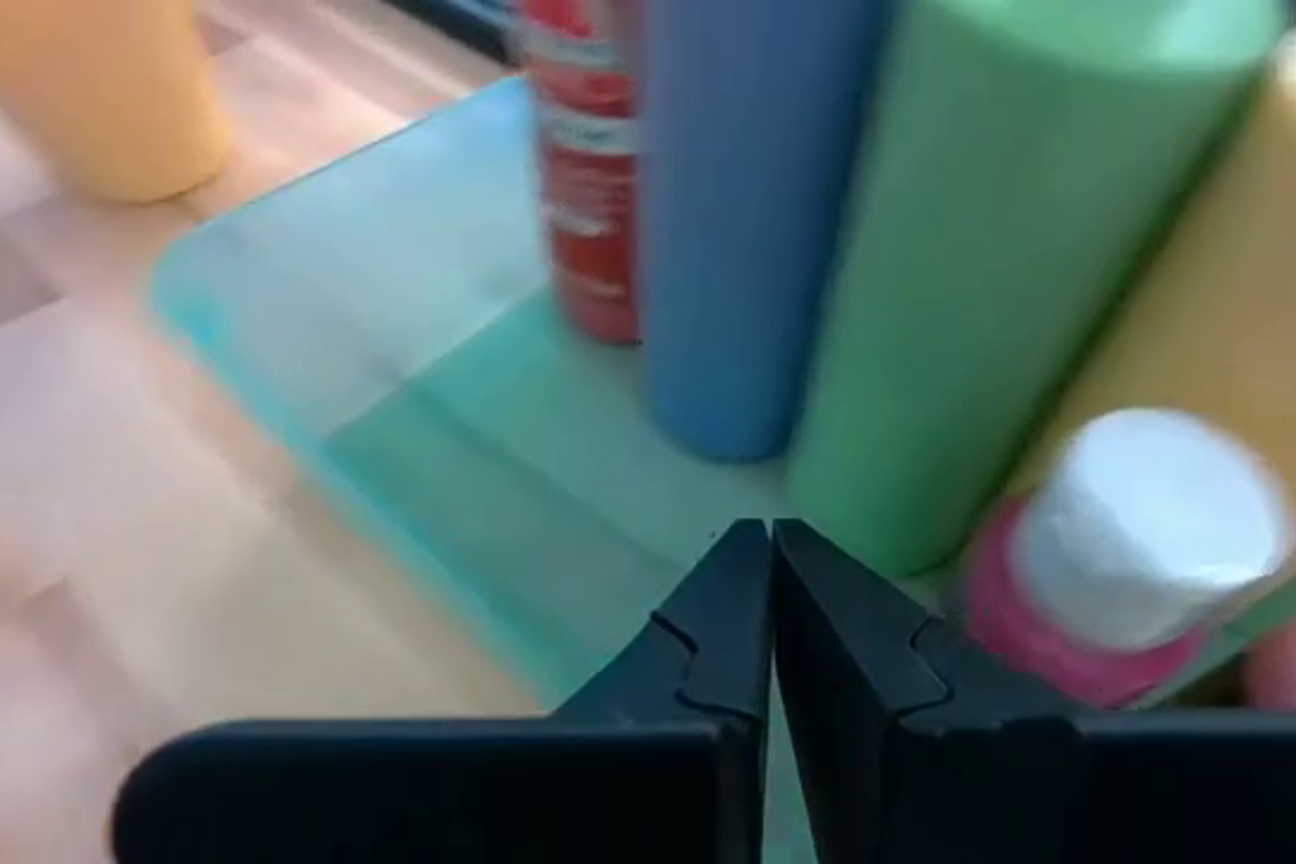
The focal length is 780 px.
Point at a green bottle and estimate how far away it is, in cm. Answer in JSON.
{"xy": [1059, 104], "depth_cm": 9.5}
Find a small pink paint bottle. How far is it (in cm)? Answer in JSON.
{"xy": [1117, 555], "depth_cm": 9.6}
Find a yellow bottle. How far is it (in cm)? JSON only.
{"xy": [87, 68], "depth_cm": 22.6}
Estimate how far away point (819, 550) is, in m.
0.094
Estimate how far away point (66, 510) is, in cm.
19.3
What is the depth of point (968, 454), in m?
0.154
